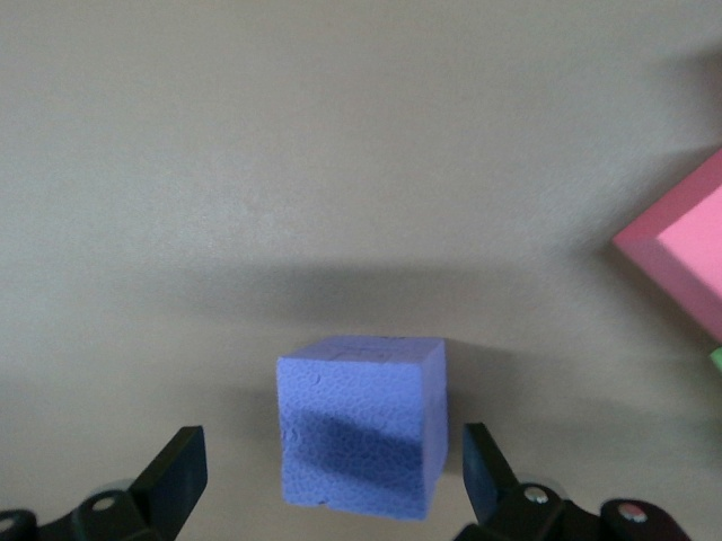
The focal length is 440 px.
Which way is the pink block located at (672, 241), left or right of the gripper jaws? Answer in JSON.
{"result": "right"}
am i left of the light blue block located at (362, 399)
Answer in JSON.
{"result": true}
